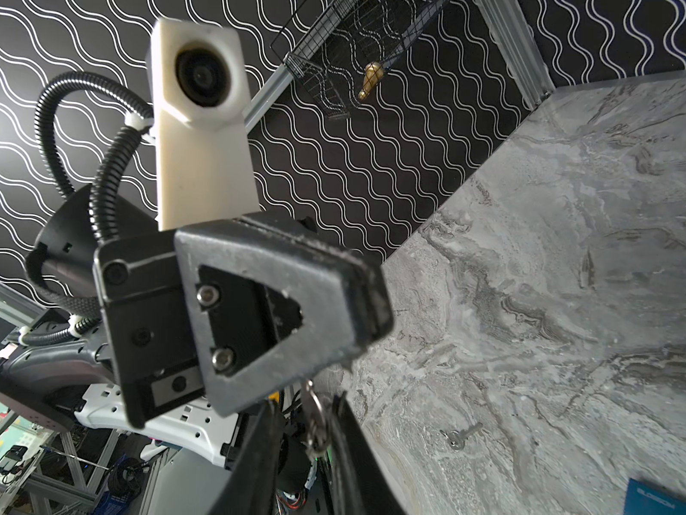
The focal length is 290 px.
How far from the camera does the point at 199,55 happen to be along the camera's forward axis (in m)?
0.10

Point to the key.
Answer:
(316, 421)

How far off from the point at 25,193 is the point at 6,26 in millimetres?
236

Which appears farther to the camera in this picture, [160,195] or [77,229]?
[77,229]

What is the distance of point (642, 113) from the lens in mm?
461

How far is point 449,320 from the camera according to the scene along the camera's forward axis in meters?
0.46

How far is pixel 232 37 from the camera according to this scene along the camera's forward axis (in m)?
0.11

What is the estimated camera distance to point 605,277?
1.189 ft

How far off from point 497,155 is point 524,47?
210 mm

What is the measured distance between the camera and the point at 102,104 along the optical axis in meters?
0.42

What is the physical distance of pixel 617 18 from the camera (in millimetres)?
496

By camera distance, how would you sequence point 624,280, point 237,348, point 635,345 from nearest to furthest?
point 237,348 < point 635,345 < point 624,280

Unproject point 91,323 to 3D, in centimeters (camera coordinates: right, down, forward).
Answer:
(-23.1, 5.7, 23.7)

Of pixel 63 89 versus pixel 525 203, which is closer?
pixel 63 89

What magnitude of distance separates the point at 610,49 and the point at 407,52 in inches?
12.66

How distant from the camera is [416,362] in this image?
17.64 inches

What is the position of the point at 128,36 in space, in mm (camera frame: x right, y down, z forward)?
(-340, -329, 407)

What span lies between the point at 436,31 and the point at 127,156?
0.64m
